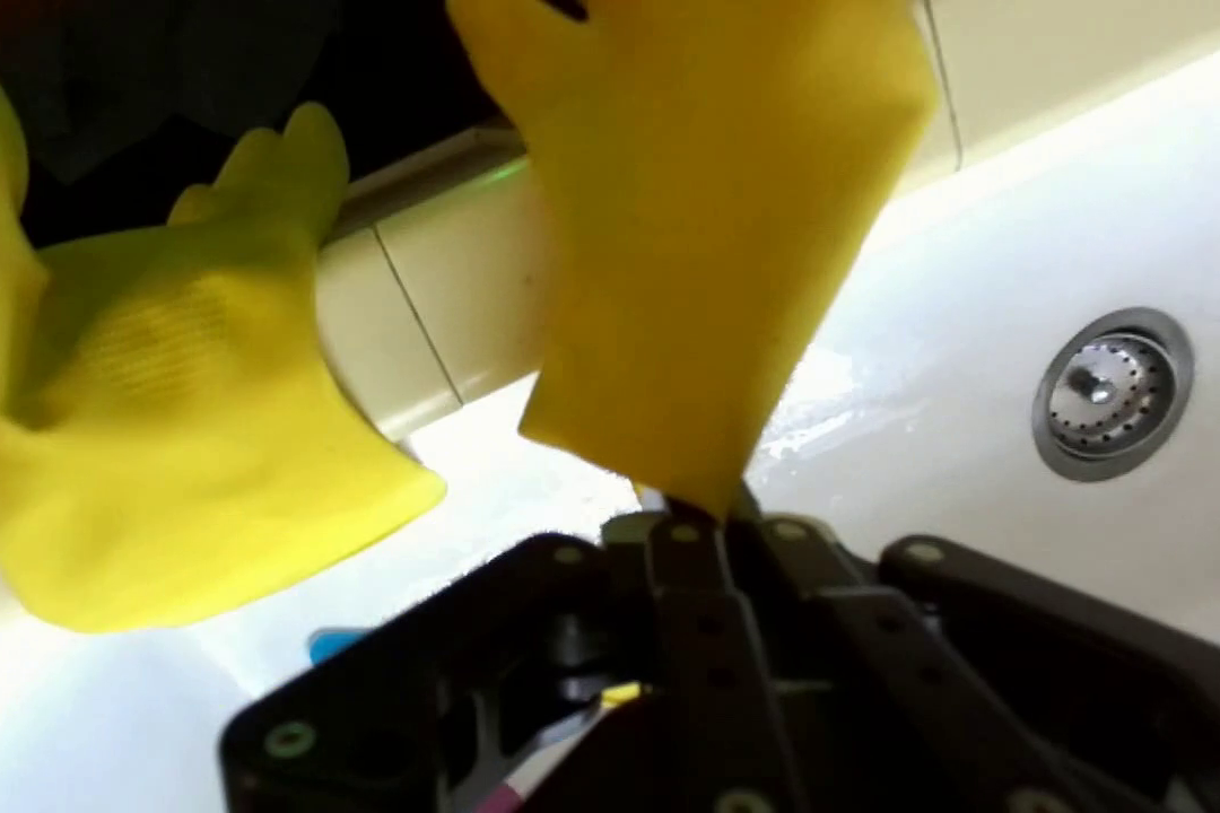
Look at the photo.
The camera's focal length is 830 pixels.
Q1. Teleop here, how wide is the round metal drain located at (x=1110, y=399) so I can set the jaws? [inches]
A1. About 4.3 in

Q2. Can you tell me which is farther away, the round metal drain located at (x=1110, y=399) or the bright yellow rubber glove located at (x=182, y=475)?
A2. The round metal drain

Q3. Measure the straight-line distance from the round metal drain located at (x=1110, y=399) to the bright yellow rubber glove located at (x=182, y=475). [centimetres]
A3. About 53.9 cm

